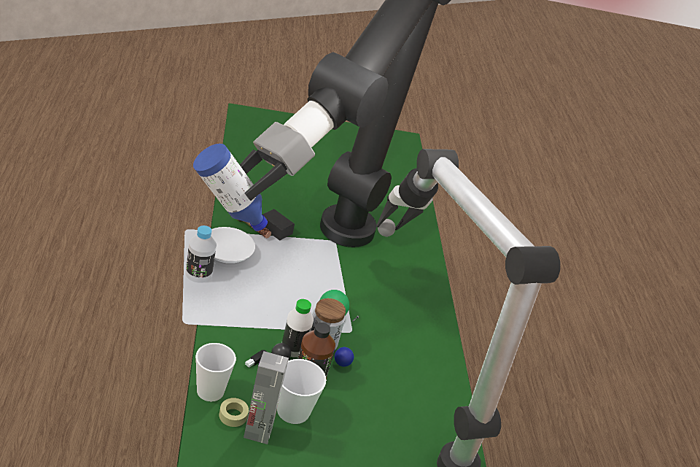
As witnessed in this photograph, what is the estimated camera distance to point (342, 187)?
201.1 centimetres

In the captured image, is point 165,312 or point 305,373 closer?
point 305,373

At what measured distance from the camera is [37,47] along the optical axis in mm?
4150

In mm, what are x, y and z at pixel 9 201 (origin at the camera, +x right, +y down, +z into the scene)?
(-1273, -119, 3214)

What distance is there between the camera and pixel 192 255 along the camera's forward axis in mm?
1832

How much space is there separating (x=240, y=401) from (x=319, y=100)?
0.58m

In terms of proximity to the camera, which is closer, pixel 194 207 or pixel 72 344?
pixel 72 344

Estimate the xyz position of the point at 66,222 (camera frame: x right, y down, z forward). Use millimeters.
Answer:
(-1051, -39, 3186)

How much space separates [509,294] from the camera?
1.38 m

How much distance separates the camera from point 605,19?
6114 mm

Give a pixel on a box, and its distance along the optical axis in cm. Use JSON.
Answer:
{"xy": [278, 225], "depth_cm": 203.7}

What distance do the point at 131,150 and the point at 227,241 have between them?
1802mm

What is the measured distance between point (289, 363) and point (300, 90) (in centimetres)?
291.1

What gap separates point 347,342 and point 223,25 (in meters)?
3.32

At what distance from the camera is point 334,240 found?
2.07m

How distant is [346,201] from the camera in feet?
6.68

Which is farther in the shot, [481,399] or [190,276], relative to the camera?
[190,276]

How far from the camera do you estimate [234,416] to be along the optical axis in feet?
5.18
